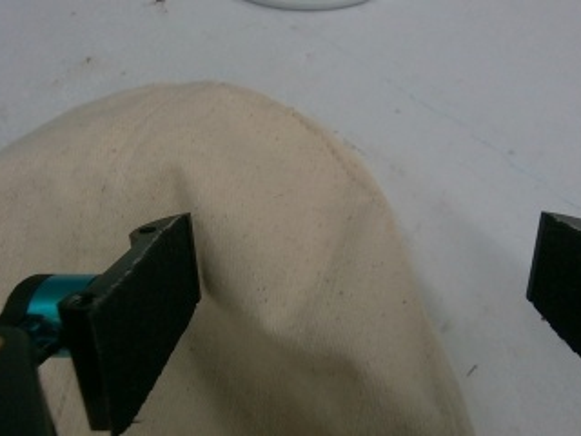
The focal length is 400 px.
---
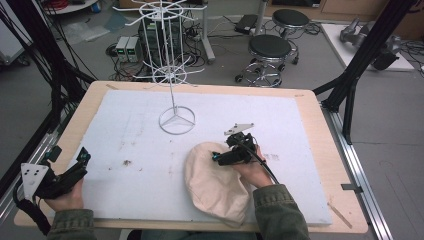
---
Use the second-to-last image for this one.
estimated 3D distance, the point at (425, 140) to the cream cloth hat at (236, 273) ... 99 mm
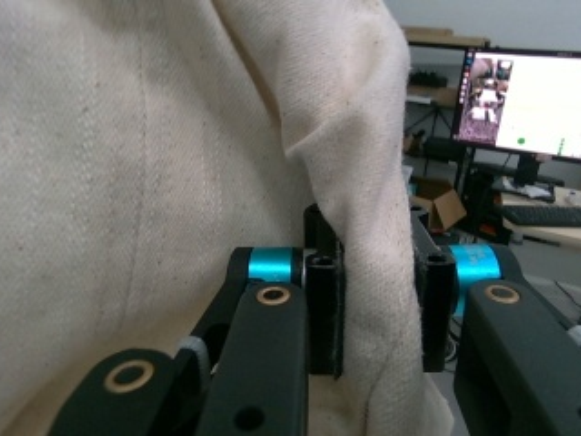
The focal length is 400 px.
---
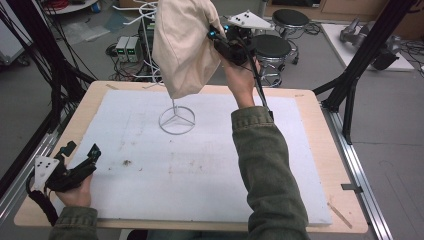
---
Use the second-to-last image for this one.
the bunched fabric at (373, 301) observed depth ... 79 mm
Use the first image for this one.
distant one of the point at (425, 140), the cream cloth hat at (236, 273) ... the point at (425, 140)
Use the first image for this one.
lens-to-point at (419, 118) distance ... 165 mm
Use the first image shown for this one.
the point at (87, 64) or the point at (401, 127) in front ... the point at (401, 127)
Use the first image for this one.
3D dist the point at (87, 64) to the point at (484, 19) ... 194 mm
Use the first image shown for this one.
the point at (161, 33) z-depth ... 199 mm
